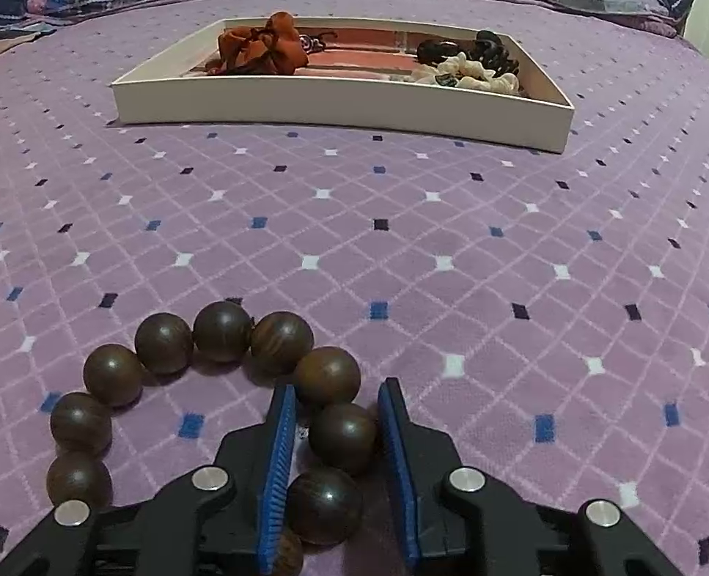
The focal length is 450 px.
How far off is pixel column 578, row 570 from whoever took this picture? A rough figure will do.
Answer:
The depth is 0.06 m.
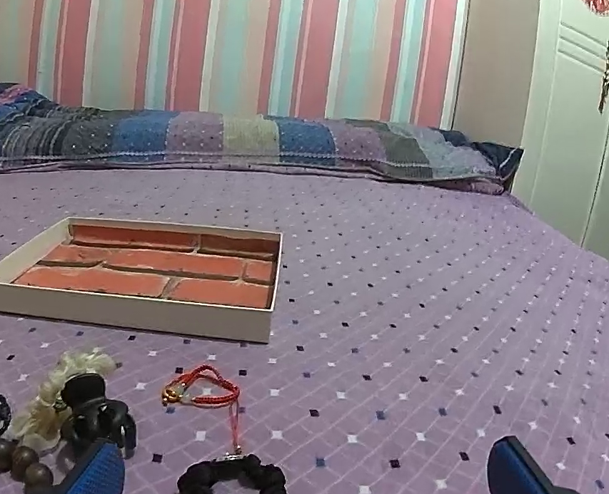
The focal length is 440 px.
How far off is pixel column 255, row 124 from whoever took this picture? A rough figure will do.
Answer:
The depth is 1.32 m.
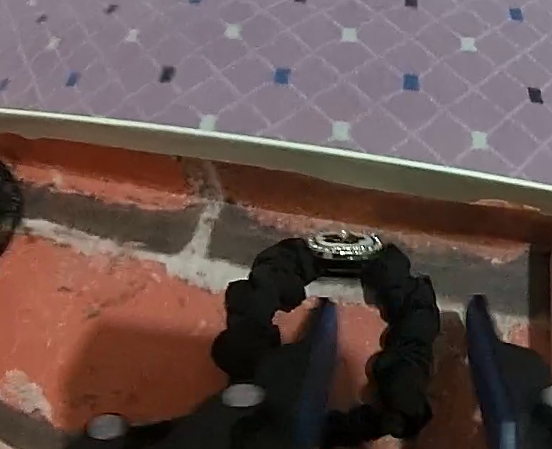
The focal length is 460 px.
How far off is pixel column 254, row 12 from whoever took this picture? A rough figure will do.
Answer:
The depth is 0.20 m.
